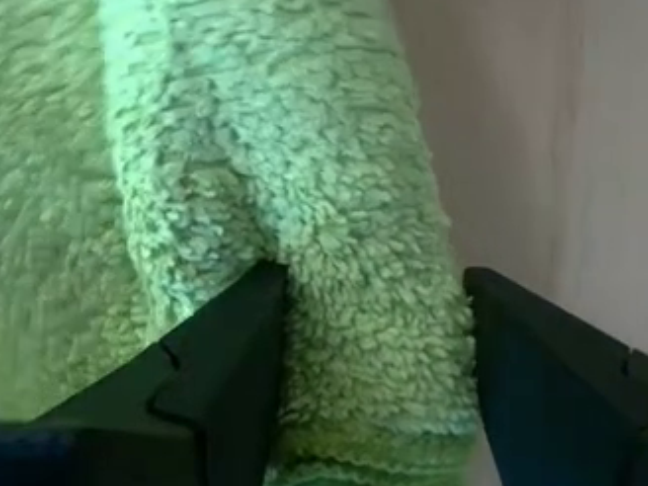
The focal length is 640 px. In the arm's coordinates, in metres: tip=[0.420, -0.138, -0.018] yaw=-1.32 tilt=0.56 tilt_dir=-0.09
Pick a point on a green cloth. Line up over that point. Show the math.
Green cloth: at (133, 129)
Spot straight below the gripper: (384, 298)
Offset right in the image ≈ -0.041 m
Offset up in the image ≈ 0.025 m
Image right, in the arm's axes = (cos(yaw), sin(yaw)) = (cos(-1.32), sin(-1.32)) = (0.248, -0.969)
Image up, in the arm's axes = (-sin(yaw), cos(yaw)) = (0.969, 0.248)
Move = offset right × image right + offset up × image up = -0.041 × (0.248, -0.969) + 0.025 × (0.969, 0.248) = (0.014, 0.046) m
Goal = tip + move = (0.420, -0.138) + (0.014, 0.046) = (0.434, -0.092) m
Length of the move = √(0.014² + 0.046²) = 0.048 m
Lined up already (within 0.02 m)? 0.048 ≥ 0.02, so no
